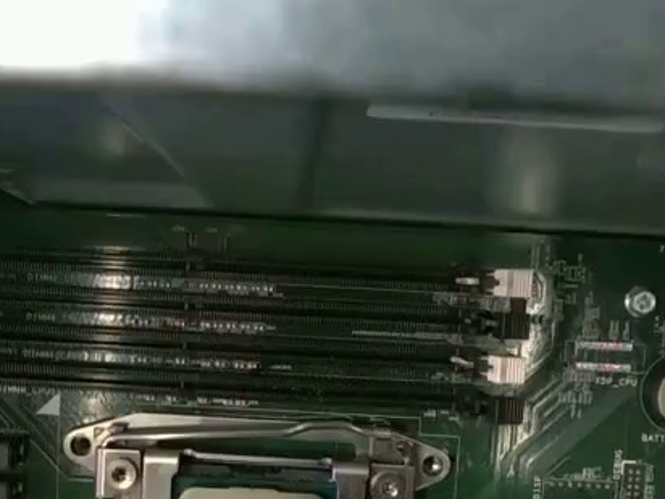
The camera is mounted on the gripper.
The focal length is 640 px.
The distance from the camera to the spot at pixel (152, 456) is 162 mm.
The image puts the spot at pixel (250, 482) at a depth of 164 mm.
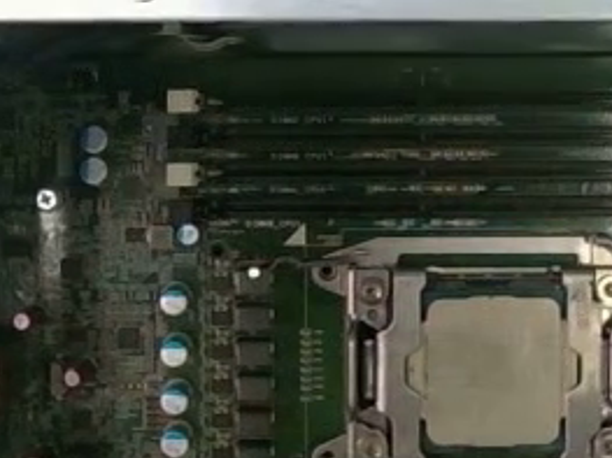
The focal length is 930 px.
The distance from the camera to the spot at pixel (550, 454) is 281 mm.
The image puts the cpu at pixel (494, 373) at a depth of 275 mm.
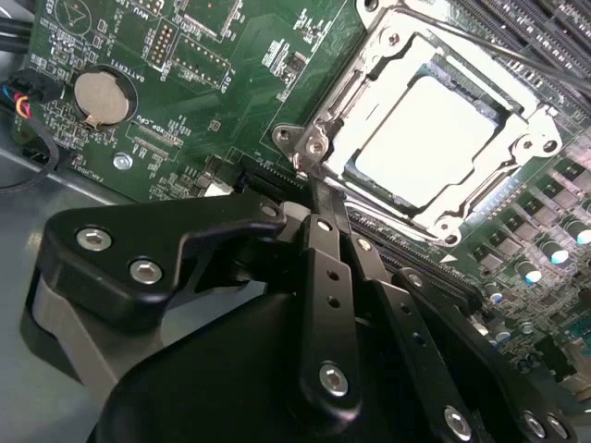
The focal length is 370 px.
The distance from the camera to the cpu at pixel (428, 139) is 143 mm.
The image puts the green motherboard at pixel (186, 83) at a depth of 141 mm.
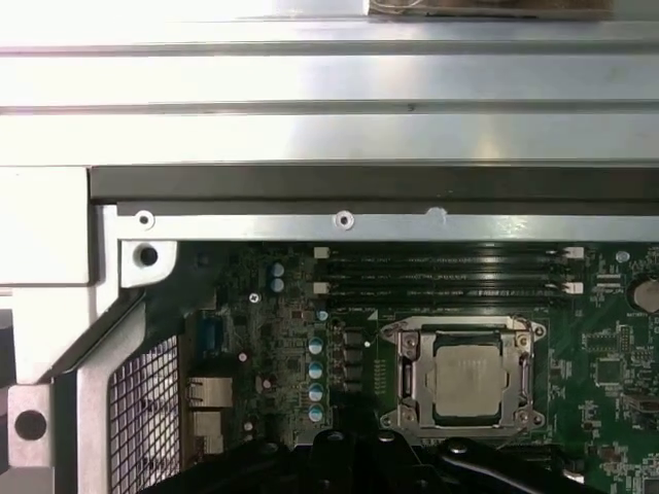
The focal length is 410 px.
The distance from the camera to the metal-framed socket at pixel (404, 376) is 254 mm.
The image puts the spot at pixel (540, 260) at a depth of 253 mm.
